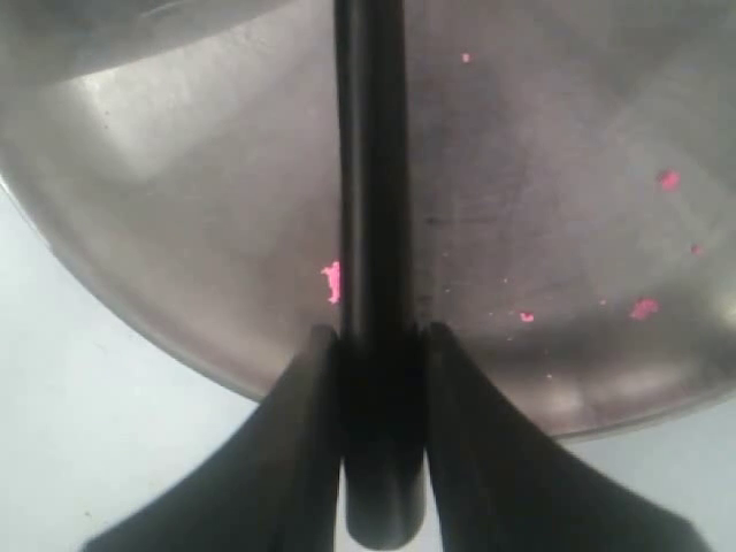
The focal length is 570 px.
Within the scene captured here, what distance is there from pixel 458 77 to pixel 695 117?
0.055 m

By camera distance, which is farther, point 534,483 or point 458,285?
point 458,285

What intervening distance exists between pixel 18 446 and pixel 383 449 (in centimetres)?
14.2

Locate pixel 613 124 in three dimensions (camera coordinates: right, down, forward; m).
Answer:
(0.059, -0.030, 0.135)

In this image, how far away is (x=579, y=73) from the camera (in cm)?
13.4

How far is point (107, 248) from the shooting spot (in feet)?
0.524

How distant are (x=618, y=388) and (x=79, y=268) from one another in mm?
150

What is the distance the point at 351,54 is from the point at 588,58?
0.190 feet

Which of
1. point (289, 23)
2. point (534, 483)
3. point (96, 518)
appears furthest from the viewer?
point (96, 518)

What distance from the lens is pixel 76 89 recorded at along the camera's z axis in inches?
5.90

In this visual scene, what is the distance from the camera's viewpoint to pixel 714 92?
0.429 ft

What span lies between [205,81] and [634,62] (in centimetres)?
10.4

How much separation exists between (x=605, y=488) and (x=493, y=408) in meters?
0.022

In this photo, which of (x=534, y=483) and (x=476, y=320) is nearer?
(x=534, y=483)

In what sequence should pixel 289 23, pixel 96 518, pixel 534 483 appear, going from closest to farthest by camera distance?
pixel 534 483
pixel 289 23
pixel 96 518

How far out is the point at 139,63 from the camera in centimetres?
14.7

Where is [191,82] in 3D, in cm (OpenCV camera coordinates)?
(-4.5, -4.3, 14.6)

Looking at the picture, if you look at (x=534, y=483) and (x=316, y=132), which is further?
(x=316, y=132)

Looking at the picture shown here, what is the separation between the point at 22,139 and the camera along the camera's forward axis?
0.509 feet

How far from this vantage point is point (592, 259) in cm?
14.3

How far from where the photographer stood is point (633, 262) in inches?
5.59

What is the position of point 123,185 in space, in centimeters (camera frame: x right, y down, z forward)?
(-6.6, -1.8, 15.5)

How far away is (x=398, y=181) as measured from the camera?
0.376ft
